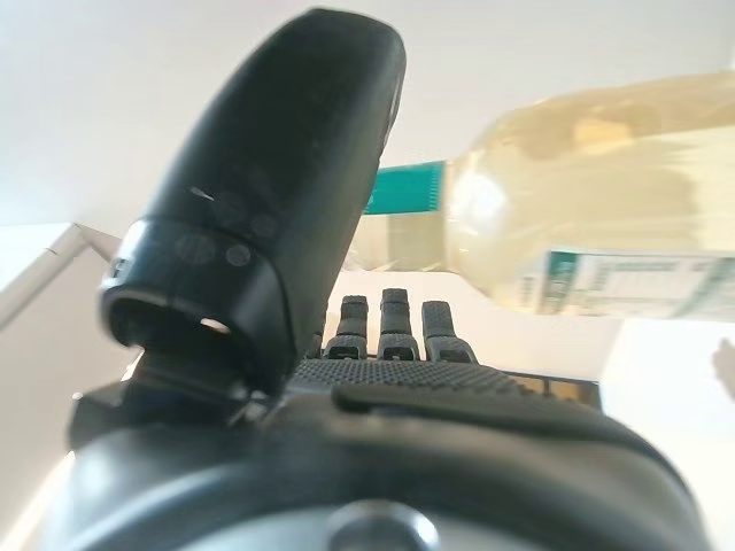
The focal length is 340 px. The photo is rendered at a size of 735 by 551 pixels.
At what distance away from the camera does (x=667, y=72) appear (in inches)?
8.07

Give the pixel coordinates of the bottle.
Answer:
[596,218]

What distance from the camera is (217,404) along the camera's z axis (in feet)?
0.168
